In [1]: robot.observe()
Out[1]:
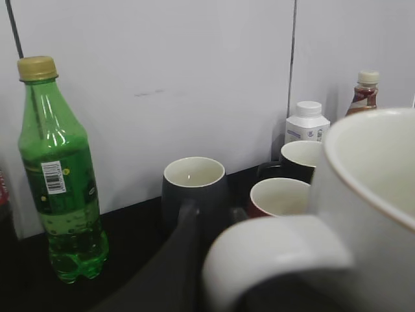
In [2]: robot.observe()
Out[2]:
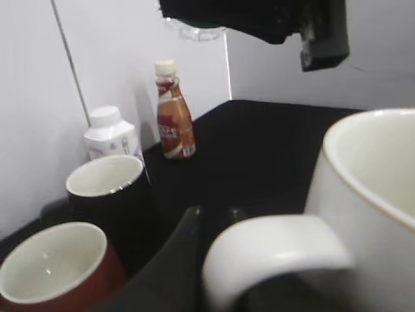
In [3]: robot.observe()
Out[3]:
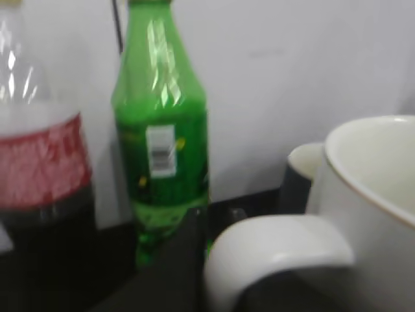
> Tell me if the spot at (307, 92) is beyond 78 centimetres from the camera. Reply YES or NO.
NO
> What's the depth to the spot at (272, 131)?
36.9 centimetres
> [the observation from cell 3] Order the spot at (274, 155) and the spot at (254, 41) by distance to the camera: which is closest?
the spot at (254, 41)
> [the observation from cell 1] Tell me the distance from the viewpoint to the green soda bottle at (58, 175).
29.8 centimetres
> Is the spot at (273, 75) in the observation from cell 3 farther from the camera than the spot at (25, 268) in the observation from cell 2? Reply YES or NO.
YES
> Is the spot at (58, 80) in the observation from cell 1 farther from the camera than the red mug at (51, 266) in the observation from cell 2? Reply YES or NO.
YES
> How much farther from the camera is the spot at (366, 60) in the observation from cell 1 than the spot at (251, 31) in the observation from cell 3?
31.6 centimetres
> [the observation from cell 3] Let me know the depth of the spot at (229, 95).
32.7 centimetres
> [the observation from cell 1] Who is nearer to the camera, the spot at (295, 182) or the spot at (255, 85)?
the spot at (295, 182)
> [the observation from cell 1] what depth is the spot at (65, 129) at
29.8 centimetres
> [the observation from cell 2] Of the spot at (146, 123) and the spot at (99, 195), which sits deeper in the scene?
the spot at (146, 123)
